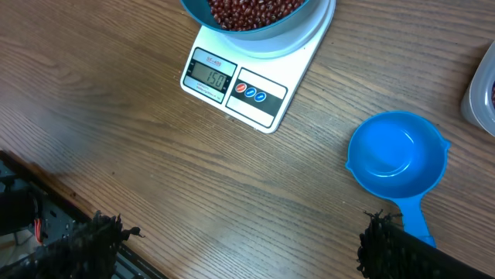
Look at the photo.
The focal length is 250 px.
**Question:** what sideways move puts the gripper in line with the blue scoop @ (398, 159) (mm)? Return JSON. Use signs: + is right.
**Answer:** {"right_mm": 173}

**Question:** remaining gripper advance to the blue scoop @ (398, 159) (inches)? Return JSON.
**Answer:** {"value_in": 7}

